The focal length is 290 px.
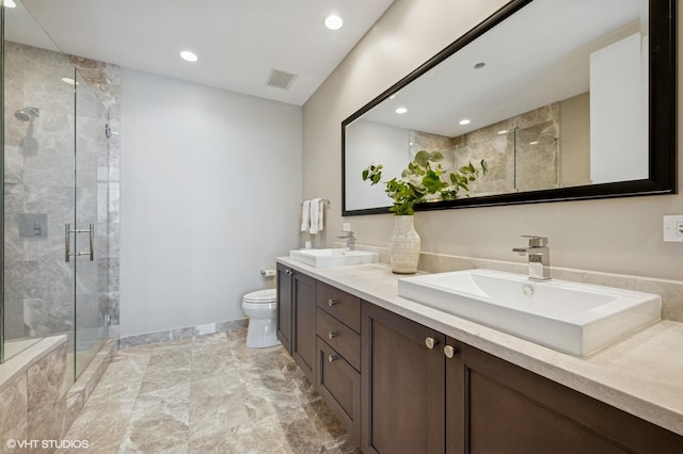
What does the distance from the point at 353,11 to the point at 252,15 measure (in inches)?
27.0

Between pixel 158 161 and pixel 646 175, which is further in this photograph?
pixel 158 161

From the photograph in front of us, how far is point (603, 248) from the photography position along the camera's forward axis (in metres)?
0.93

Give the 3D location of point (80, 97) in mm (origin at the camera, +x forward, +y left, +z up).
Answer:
(2172, 1988, 988)

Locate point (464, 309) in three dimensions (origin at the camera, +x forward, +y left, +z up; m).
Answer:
(0.79, -0.34, -0.23)

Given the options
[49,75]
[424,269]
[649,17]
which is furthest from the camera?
[49,75]

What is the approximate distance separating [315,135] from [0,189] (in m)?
2.25

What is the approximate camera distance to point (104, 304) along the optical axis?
2424mm

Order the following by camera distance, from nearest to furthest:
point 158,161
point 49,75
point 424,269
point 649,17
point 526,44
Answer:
point 649,17 → point 526,44 → point 424,269 → point 49,75 → point 158,161

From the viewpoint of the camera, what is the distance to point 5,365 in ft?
3.90

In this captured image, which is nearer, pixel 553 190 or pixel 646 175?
pixel 646 175

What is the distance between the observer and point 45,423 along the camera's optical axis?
4.35 ft

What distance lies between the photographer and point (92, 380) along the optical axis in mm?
1885

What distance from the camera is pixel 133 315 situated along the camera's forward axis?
256cm

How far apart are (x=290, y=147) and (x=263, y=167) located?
409 mm

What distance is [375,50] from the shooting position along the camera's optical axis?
6.62ft

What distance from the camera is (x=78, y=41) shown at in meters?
2.20

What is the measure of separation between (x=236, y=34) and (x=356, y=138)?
3.83ft

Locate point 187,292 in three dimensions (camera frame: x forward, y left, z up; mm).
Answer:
(2754, 1490, -634)

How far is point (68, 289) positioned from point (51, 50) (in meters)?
1.72

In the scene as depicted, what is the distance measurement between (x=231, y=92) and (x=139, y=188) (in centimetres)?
130

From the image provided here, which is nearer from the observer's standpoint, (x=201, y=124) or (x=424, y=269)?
(x=424, y=269)

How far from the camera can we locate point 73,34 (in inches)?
83.7
